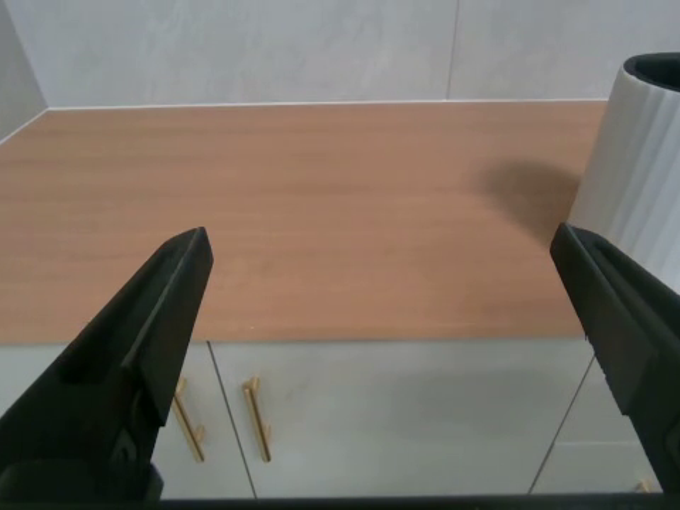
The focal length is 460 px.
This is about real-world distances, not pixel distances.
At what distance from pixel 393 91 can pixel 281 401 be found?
0.648 metres

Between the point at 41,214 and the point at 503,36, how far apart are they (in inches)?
32.08

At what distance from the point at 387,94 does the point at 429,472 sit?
689mm

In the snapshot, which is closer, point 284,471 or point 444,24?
point 284,471

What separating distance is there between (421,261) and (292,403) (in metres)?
0.221

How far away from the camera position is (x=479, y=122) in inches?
32.49

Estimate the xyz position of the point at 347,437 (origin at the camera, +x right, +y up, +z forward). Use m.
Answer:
(0.010, -0.235, 0.583)

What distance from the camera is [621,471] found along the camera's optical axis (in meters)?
0.659

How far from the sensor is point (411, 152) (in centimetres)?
72.8

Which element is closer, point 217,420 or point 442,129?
point 217,420

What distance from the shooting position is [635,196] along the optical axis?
1.313 feet

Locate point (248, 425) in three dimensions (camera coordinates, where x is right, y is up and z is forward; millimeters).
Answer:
(-114, -212, 565)

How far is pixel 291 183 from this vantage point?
2.154ft

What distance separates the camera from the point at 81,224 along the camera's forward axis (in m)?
0.586

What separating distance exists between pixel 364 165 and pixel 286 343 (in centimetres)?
34.4

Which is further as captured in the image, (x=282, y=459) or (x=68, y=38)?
(x=68, y=38)

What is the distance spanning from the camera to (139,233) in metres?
0.568

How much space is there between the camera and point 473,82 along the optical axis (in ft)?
2.930

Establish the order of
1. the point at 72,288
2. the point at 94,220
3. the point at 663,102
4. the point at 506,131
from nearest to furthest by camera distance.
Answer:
the point at 663,102
the point at 72,288
the point at 94,220
the point at 506,131

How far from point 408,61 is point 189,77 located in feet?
1.397

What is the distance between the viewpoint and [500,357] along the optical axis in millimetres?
472

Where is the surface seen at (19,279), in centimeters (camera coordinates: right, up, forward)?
(-35.5, -2.7, 50.5)

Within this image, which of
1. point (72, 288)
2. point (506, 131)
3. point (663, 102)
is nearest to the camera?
point (663, 102)
